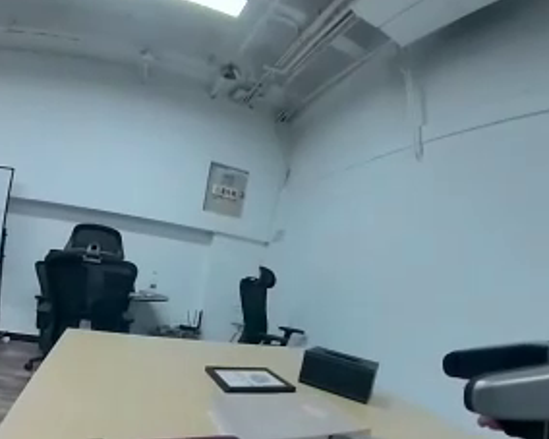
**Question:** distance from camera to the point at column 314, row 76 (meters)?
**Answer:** 3.05m

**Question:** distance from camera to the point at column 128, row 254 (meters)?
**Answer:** 2.68m

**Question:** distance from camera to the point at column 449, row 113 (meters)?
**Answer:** 1.90m

